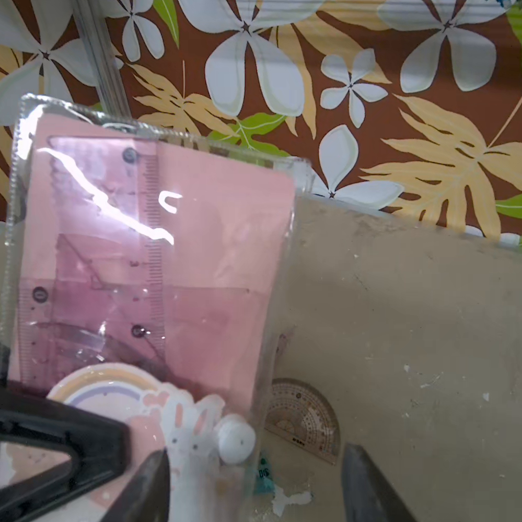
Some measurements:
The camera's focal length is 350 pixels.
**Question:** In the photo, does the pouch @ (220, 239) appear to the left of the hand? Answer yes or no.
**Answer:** Yes

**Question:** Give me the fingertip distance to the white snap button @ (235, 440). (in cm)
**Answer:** 1 centimetre

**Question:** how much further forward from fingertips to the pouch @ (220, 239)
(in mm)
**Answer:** 39 millimetres

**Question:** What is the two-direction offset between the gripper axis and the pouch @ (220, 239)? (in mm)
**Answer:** Left: 11 millimetres / up: 47 millimetres

